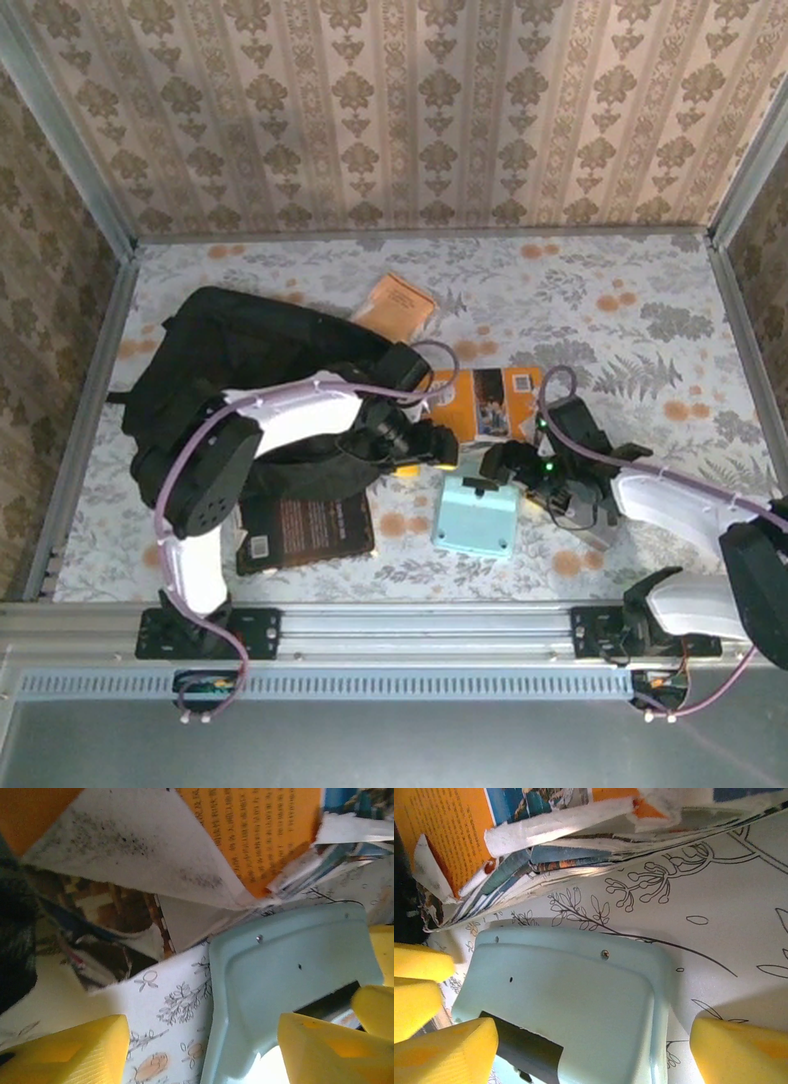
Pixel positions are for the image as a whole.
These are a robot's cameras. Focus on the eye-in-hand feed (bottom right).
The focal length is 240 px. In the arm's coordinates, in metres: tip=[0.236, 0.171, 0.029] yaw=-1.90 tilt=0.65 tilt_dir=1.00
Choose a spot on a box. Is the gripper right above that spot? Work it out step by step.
Box: at (572, 998)
Spot straight below the gripper: (595, 1027)
Gap right in the picture ≈ -0.009 m
Gap up in the picture ≈ 0.011 m
Picture right, in the arm's axes = (cos(yaw), sin(yaw)) = (cos(-1.90), sin(-1.90)) = (-0.323, -0.946)
Picture up, in the arm's axes = (-sin(yaw), cos(yaw)) = (0.946, -0.323)
Move = gap right × picture right + gap up × picture up = -0.009 × (-0.323, -0.946) + 0.011 × (0.946, -0.323) = (0.013, 0.005) m
New position = tip + move = (0.236, 0.171) + (0.013, 0.005) = (0.249, 0.176) m
Length of the move = √(0.013² + 0.005²) = 0.014 m
Lined up (within 0.02 m)? 0.014 < 0.02, so yes
